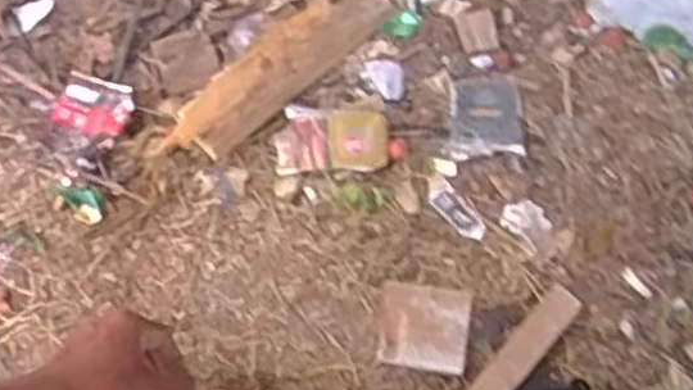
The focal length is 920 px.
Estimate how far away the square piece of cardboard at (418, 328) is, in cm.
76.8
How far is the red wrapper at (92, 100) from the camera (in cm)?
88.8
